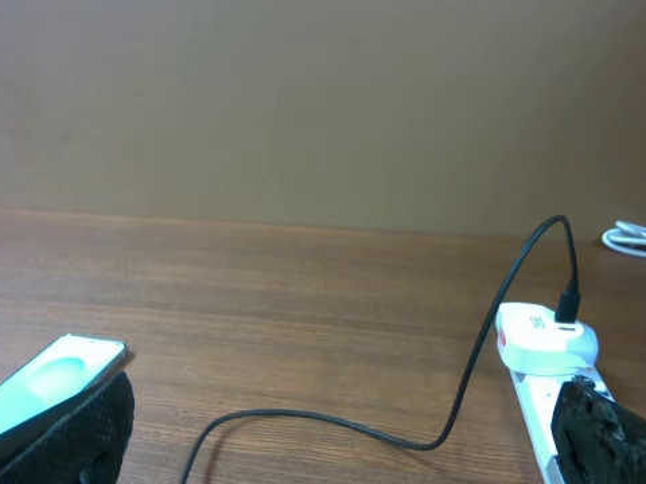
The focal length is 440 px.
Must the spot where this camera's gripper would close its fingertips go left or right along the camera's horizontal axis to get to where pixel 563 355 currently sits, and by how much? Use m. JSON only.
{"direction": "right", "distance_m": 0.175}

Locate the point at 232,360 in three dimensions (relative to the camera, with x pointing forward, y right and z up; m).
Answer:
(0.383, -0.078, -0.103)

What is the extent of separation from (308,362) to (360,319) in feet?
0.27

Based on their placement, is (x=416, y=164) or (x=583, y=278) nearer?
(x=583, y=278)

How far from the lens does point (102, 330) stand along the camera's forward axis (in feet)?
1.40

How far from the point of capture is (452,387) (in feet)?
1.15

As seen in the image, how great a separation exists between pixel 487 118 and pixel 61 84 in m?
0.57

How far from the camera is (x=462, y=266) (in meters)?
0.54

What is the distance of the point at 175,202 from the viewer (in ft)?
2.17

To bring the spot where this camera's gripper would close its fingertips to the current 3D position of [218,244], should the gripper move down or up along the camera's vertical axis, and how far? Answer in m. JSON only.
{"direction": "up", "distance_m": 0.032}

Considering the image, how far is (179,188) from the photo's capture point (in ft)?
2.13

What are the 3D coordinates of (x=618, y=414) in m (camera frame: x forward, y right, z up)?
(0.073, 0.052, -0.030)

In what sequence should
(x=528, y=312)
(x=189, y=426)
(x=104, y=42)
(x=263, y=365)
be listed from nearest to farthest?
1. (x=189, y=426)
2. (x=528, y=312)
3. (x=263, y=365)
4. (x=104, y=42)

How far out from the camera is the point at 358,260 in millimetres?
553

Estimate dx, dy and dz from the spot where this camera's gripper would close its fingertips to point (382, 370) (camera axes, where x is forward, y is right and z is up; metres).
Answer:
(0.275, 0.047, -0.075)

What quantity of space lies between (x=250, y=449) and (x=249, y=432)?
15 mm

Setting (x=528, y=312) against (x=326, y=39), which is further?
(x=326, y=39)

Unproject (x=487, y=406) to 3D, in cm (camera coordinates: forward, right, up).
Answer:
(33.2, 12.8, -12.8)

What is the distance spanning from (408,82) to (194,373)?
414 mm

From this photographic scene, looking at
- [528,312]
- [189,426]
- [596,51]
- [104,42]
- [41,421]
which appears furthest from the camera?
[104,42]

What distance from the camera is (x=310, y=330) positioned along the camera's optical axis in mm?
422

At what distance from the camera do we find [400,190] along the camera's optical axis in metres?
0.61

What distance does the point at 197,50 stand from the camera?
22.05 inches

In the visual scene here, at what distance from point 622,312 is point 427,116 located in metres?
0.32

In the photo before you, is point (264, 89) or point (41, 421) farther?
point (264, 89)

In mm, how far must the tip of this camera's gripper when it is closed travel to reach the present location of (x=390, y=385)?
278

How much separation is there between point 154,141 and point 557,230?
587 millimetres
